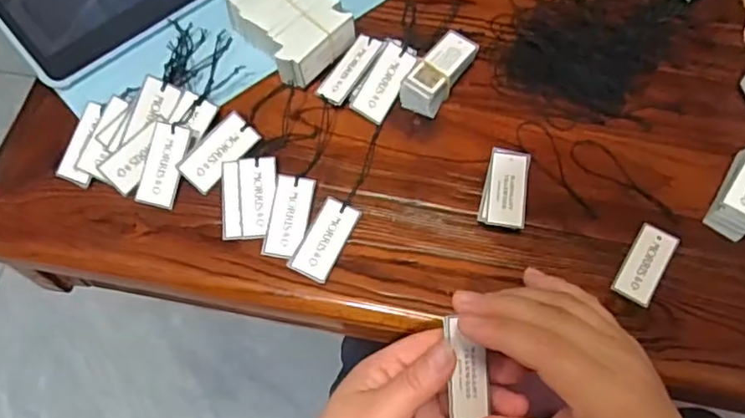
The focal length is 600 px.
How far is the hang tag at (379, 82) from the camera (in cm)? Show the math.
Opposite edges: (409, 48), (365, 118)
Actual span ≈ 6.0 cm
Span in pixels = √((409 - 365)² + (118 - 48)²) = 83 px
Depth = focal length · actual span / span in pixels = 600 · 6.0 / 83 = 43.4 cm
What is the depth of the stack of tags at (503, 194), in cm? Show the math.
Opposite edges: (513, 150), (499, 228)
Actual span ≈ 5.4 cm
Span in pixels = √((513 - 499)² + (228 - 150)²) = 79 px
Depth = focal length · actual span / span in pixels = 600 · 5.4 / 79 = 41.0 cm
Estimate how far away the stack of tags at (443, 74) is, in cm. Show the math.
Opposite edges: (461, 34), (409, 111)
Actual span ≈ 6.8 cm
Span in pixels = √((461 - 409)² + (111 - 34)²) = 93 px
Depth = focal length · actual span / span in pixels = 600 · 6.8 / 93 = 43.9 cm
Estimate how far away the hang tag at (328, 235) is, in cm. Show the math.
Opposite edges: (343, 203), (304, 276)
Actual span ≈ 5.5 cm
Span in pixels = √((343 - 304)² + (276 - 203)²) = 83 px
Depth = focal length · actual span / span in pixels = 600 · 5.5 / 83 = 39.8 cm
